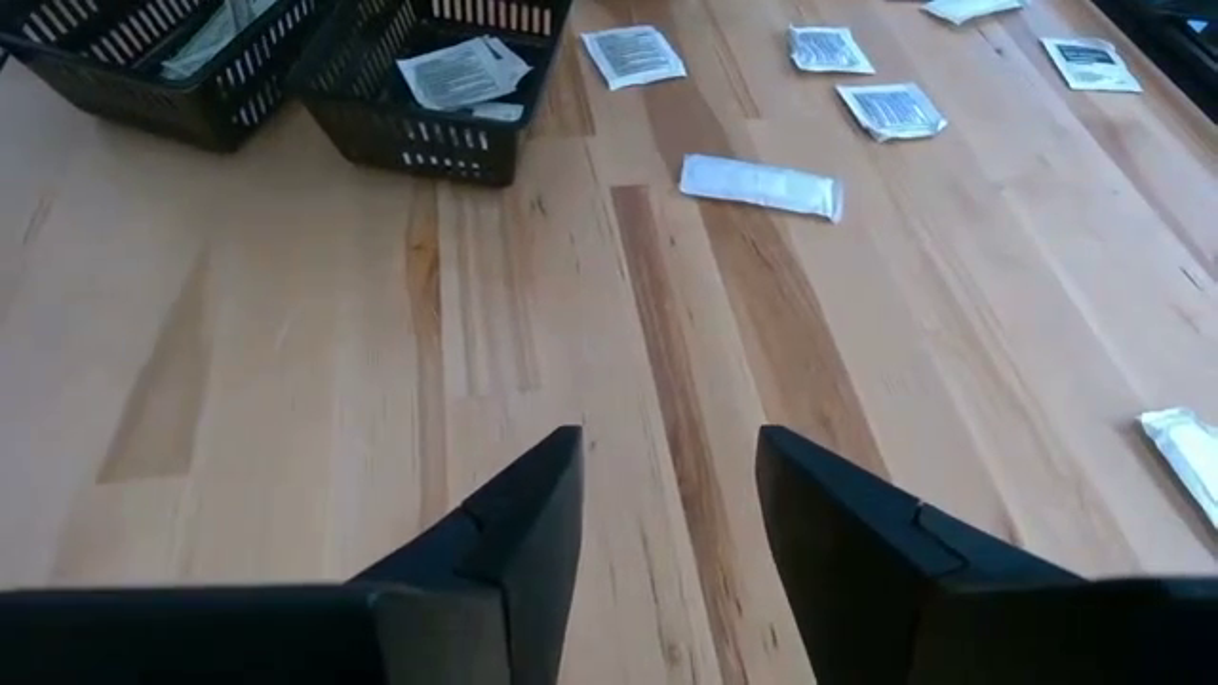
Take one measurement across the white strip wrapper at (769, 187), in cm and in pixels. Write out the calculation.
Actual span ≈ 8.9 cm
Opposite edges: (680, 171), (841, 200)
Span in pixels = √((841 - 680)² + (200 - 171)²) = 164 px
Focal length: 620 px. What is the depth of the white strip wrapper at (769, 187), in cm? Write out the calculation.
Depth = focal length × actual span / span in pixels = 620 × 8.9 / 164 = 33.6 cm
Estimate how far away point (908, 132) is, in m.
0.368
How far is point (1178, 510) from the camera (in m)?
0.255
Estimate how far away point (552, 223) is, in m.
0.308
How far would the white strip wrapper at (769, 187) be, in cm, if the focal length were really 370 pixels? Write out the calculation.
Depth = focal length × actual span / span in pixels = 370 × 8.9 / 164 = 20.1 cm
